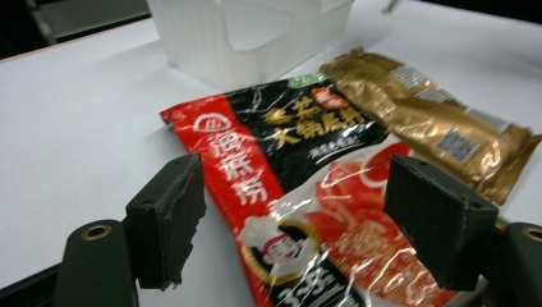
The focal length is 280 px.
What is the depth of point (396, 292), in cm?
11.5
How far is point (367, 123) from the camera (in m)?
0.213
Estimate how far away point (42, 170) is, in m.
0.203
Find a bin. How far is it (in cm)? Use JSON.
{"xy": [247, 33], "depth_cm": 32.8}
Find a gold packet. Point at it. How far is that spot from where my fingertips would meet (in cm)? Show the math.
Where the fingertips would meet: pixel (294, 172), depth ~ 11.4 cm
Gold packet: pixel (436, 122), depth ~ 21.7 cm
Ahead = object depth - fingertip depth = 21.7 - 11.4 = 10.3 cm
Right of the fingertips ~ 12.0 cm
Down from the fingertips ~ -3.2 cm
Distance = sqrt(ahead**2 + right**2 + down**2) = sqrt(10.3**2 + 12.0**2 + (-3.2)**2) = 16.1 cm
